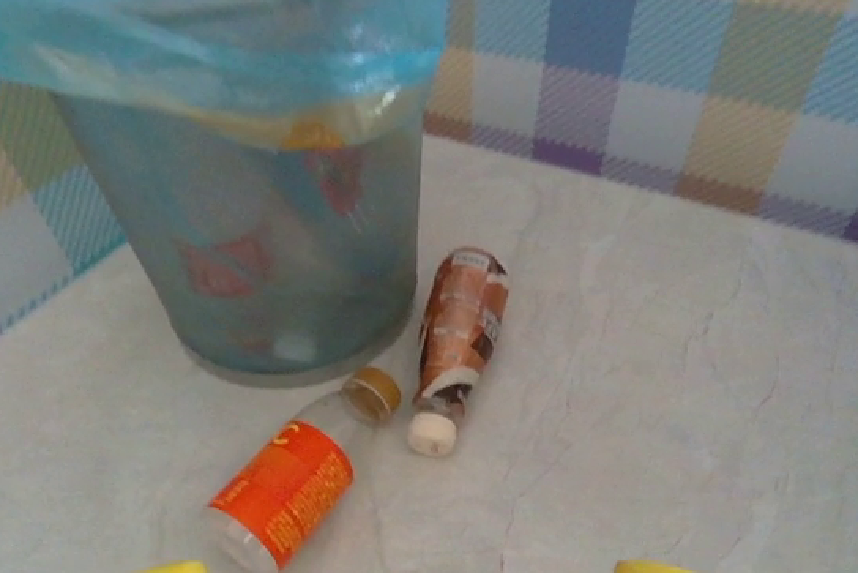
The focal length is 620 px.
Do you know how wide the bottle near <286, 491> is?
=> It measures about 54 mm.
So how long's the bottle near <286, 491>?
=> Best guess, 153 mm.
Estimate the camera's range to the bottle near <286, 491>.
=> Maybe 359 mm.
